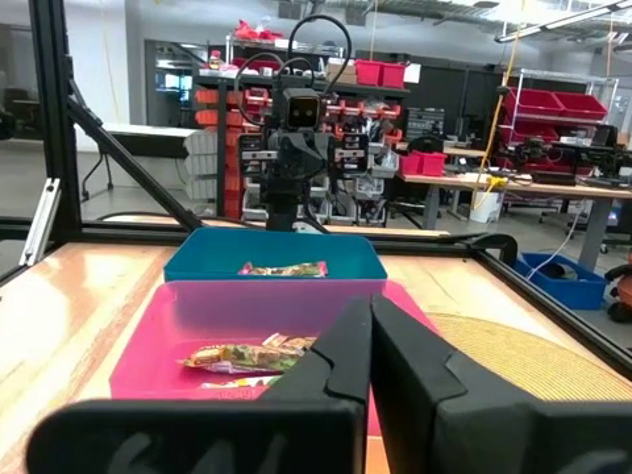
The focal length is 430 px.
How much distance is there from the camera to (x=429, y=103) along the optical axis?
13.286ft

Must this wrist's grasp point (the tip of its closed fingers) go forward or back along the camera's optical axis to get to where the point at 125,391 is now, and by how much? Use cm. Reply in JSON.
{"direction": "forward", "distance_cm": 18.4}

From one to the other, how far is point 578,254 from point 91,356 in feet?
11.663

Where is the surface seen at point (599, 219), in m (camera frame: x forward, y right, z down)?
(2.819, 1.916, -0.121)

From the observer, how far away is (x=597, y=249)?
287.1cm

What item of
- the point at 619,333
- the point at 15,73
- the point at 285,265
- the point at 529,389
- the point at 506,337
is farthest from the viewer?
the point at 15,73

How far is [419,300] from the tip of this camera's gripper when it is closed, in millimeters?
508

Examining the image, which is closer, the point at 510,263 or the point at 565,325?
the point at 565,325

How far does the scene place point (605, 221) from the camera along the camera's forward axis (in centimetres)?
281.0

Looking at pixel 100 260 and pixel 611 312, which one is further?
pixel 611 312

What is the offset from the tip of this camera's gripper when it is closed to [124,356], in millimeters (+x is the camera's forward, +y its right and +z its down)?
(198, -150, 67)

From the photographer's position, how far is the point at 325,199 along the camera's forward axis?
7.967 ft

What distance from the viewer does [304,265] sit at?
0.593 m

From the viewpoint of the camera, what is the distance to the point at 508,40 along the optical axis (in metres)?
4.306

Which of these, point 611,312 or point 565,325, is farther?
point 611,312

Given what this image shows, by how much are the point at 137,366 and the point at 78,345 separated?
0.466 feet

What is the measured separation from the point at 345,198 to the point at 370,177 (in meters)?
0.221

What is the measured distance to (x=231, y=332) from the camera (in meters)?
0.463

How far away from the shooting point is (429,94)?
13.240 feet

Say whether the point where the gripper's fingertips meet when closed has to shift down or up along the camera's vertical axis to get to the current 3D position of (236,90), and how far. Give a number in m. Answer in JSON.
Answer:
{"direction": "up", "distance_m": 0.850}

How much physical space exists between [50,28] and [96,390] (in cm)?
54.8

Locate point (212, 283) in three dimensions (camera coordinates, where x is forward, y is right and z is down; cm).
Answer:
(44.1, -10.6, 4.8)

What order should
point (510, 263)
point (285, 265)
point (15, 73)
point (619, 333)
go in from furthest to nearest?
point (15, 73)
point (619, 333)
point (510, 263)
point (285, 265)

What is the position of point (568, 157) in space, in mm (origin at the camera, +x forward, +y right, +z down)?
(3198, 1926, -610)

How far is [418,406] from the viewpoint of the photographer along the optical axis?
0.063 metres

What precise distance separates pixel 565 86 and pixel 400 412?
5.223 meters

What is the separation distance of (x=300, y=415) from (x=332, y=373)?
0.032m
